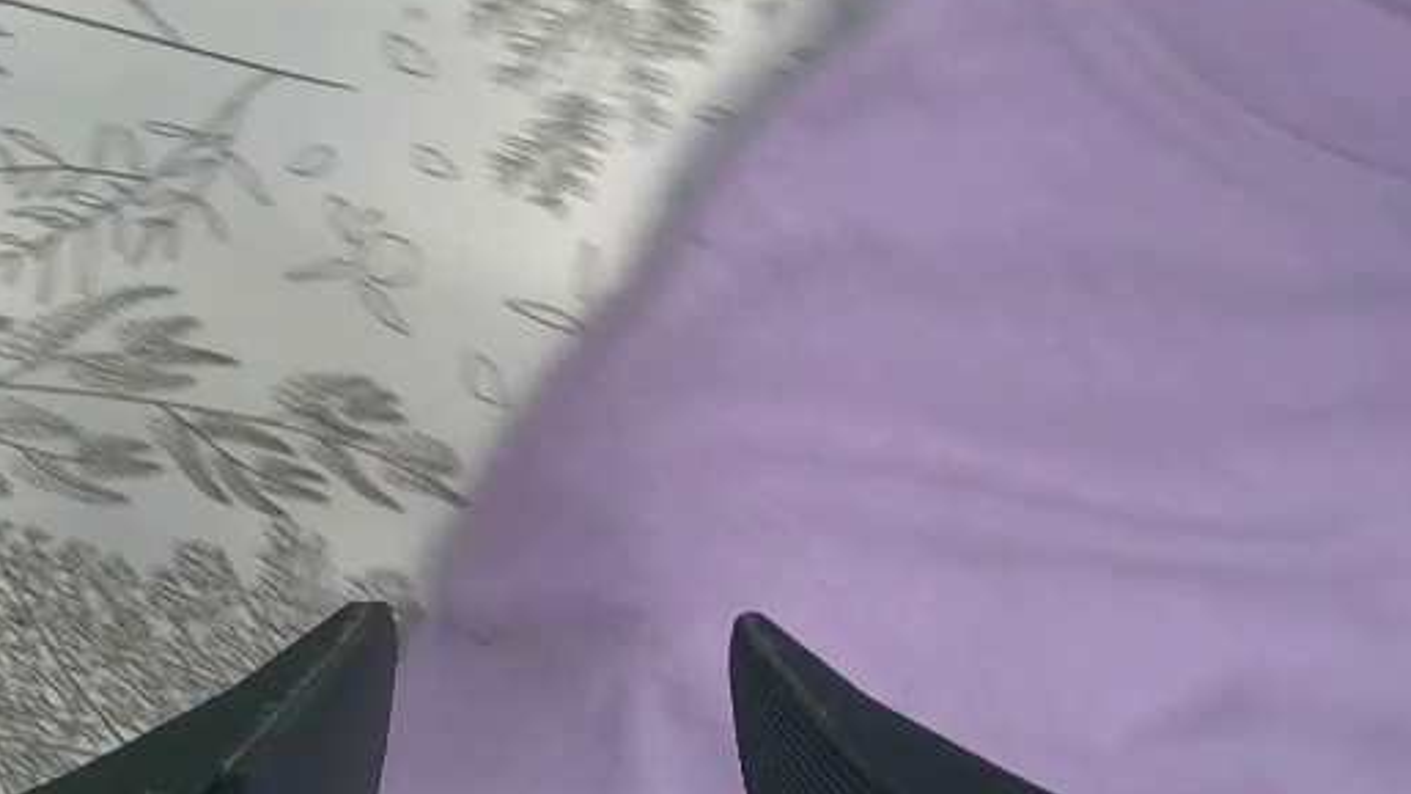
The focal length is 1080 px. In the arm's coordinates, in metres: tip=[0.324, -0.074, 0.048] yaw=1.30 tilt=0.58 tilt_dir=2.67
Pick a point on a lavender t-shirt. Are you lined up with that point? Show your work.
Lavender t-shirt: pixel (1039, 380)
Where the gripper would land: (529, 544)
Offset right in the picture ≈ 0.086 m
Offset up in the picture ≈ 0.026 m
Picture right, in the arm's axes = (cos(yaw), sin(yaw)) = (cos(1.30), sin(1.30)) = (0.267, 0.964)
Picture up, in the arm's axes = (-sin(yaw), cos(yaw)) = (-0.964, 0.267)
Move = offset right × picture right + offset up × picture up = 0.086 × (0.267, 0.964) + 0.026 × (-0.964, 0.267) = (-0.002, 0.090) m
Goal = tip + move = (0.324, -0.074) + (-0.002, 0.090) = (0.322, 0.016) m
Length of the move = √((-0.002)² + 0.090²) = 0.090 m
Lined up (within 0.02 m)? 0.090 ≥ 0.02, so no
